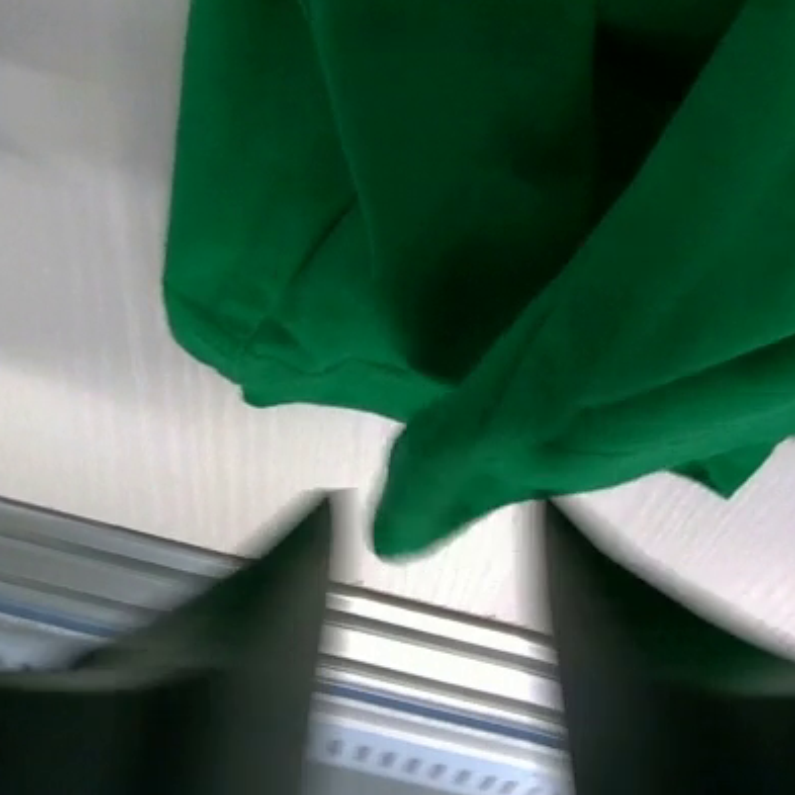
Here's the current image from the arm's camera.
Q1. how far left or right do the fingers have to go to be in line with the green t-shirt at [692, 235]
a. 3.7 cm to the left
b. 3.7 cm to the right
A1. b. 3.7 cm to the right

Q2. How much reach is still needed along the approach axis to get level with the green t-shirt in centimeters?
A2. 1.0 cm

